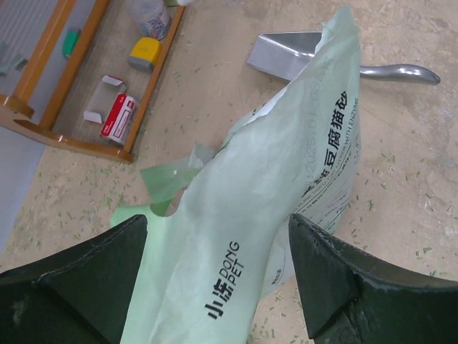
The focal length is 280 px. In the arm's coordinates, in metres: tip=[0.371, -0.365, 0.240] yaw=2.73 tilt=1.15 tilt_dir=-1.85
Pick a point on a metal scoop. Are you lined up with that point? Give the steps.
Metal scoop: pixel (280, 54)
Spot straight below the gripper: (228, 225)
Offset right in the image: about 0.028 m
Offset up in the image: about 0.259 m
Image right, in the arm's axes = (cos(yaw), sin(yaw)) = (cos(2.73), sin(2.73)) = (-0.916, 0.400)
Image up, in the arm's axes = (-sin(yaw), cos(yaw)) = (-0.400, -0.916)
Move = offset right * image right + offset up * image up = 0.028 * (-0.916, 0.400) + 0.259 * (-0.400, -0.916) = (-0.129, -0.226) m
New position = tip + move = (0.371, -0.365) + (-0.129, -0.226) = (0.242, -0.591) m
Length of the move = sqrt((-0.129)^2 + (-0.226)^2) = 0.260 m
Lined up (within 0.02 m)? 0.260 >= 0.02, so no
